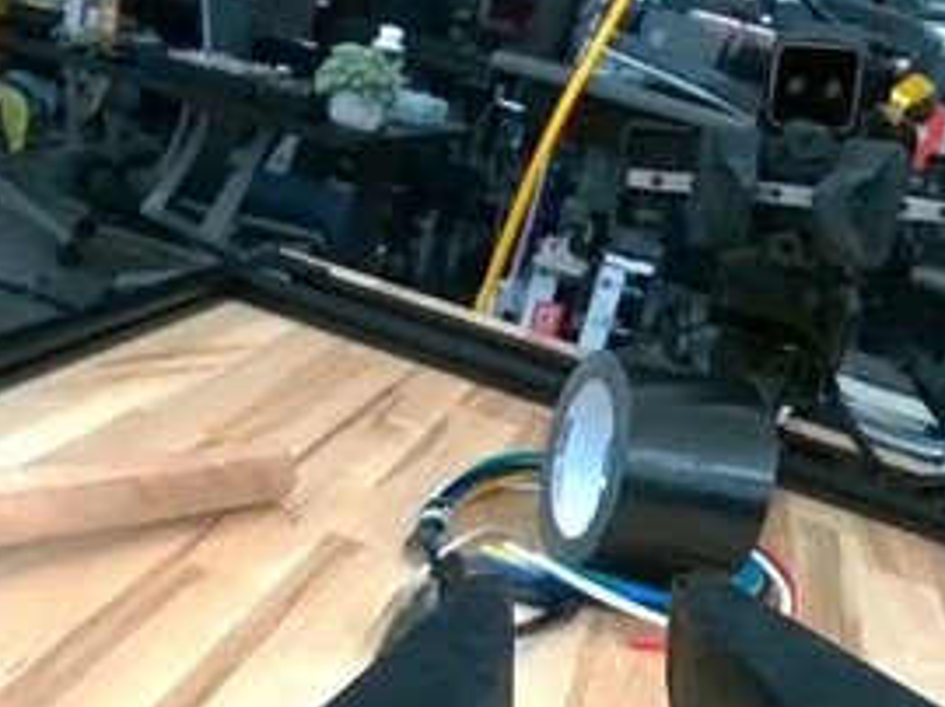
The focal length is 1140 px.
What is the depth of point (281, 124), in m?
2.015
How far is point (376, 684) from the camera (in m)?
0.078
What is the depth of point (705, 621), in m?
0.092
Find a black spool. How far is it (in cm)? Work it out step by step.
Location: (663, 453)
Endpoints: (637, 577), (678, 375)
Size in the image = √((678 − 637)² + (577 − 375)²) = 206 px
Physical size ≈ 9.3 cm
Distance from the camera = focal length × physical size / size in the image = 1140 × 9.3 / 206 = 51.5 cm
